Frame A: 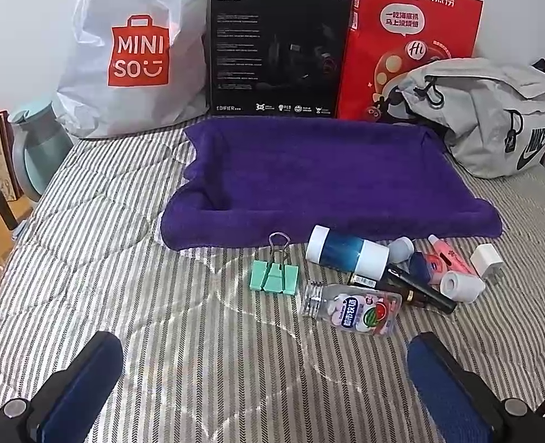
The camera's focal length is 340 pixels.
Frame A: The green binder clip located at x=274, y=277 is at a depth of 29.9 centimeters.
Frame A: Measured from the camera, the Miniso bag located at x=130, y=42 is 38.1 centimeters away.
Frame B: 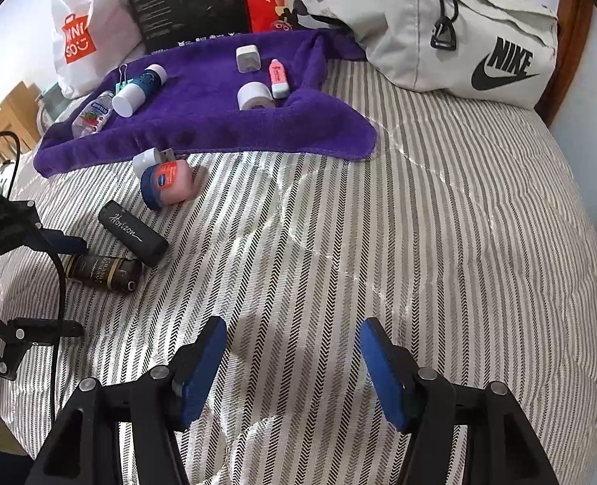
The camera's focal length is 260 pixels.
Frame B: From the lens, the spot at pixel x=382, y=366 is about 8.3 centimeters away.
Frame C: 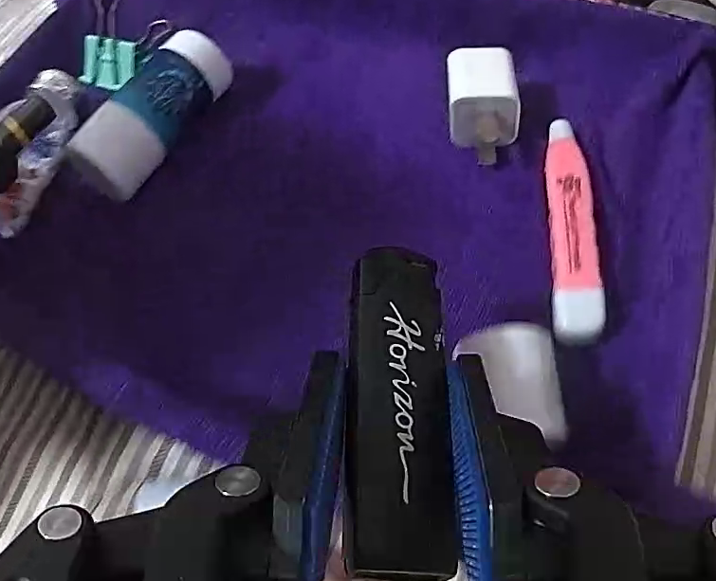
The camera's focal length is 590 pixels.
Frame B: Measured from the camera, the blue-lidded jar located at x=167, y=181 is 15.9 centimeters away.
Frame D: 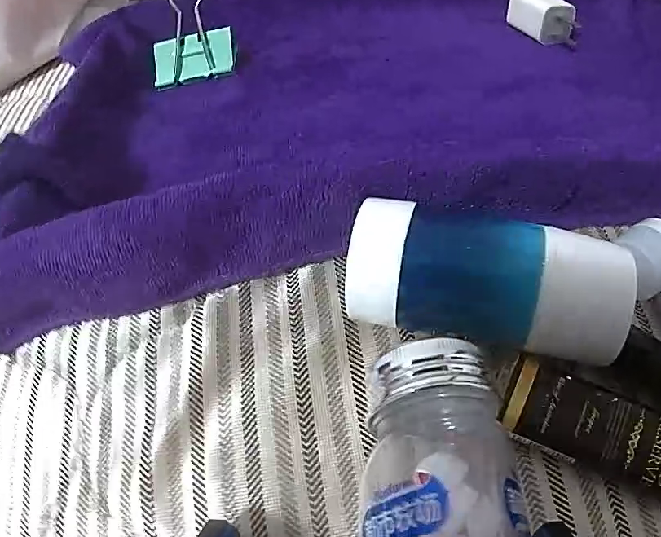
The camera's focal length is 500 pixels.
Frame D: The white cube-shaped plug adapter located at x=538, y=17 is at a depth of 23.8 centimeters.
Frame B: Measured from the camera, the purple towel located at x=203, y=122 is 16.2 centimeters away.
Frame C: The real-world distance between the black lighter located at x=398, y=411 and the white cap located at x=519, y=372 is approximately 4.9 centimeters.
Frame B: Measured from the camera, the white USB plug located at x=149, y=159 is 16.9 centimeters away.
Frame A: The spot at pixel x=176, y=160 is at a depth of 45.0 centimeters.
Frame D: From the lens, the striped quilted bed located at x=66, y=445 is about 13.5 centimeters away.
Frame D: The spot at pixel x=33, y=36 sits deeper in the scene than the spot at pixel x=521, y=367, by 15.9 centimeters.
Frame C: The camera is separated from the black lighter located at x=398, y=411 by 11.1 centimeters.
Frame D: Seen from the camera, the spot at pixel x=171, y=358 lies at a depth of 14.9 centimeters.
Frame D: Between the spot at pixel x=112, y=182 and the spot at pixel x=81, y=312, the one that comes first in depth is the spot at pixel x=81, y=312.
